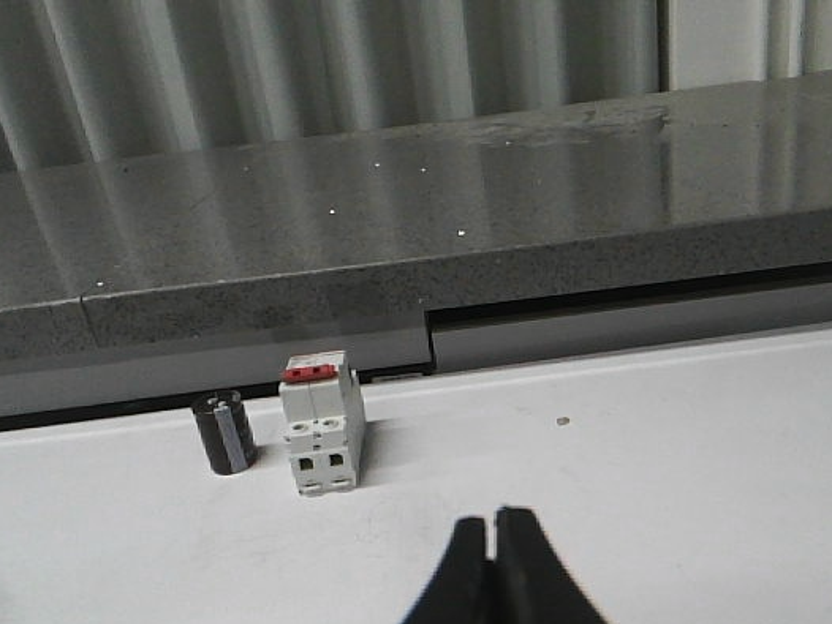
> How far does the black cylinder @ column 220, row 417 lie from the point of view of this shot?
47.4 cm
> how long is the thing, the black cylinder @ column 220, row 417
5.2 cm
